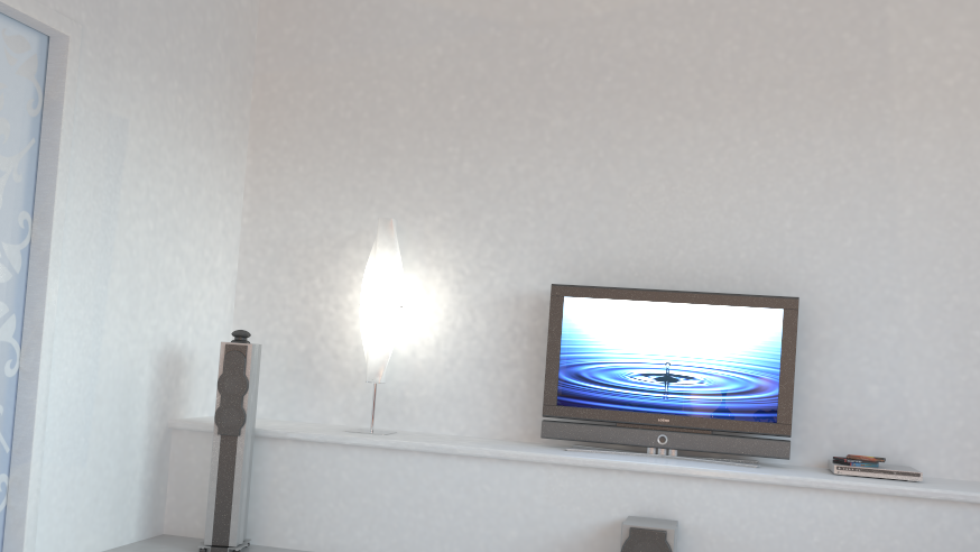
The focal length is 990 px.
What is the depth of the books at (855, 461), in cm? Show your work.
Opposite edges: (832, 460), (884, 461)
Actual size ~ 27.3 cm
Apparent size = sqrt((884 - 832)**2 + (461 - 460)**2) = 52 px
Distance from the camera = focal length * actual size / apparent size = 990 * 27.3 / 52 = 519.8 cm
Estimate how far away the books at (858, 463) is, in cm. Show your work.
Opposite edges: (832, 460), (878, 464)
Actual size ~ 24.6 cm
Apparent size = sqrt((878 - 832)**2 + (464 - 460)**2) = 46 px
Distance from the camera = focal length * actual size / apparent size = 990 * 24.6 / 46 = 529.4 cm
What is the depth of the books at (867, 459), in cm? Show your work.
Opposite edges: (844, 458), (885, 460)
Actual size ~ 22.0 cm
Apparent size = sqrt((885 - 844)**2 + (460 - 458)**2) = 41 px
Distance from the camera = focal length * actual size / apparent size = 990 * 22.0 / 41 = 531.2 cm
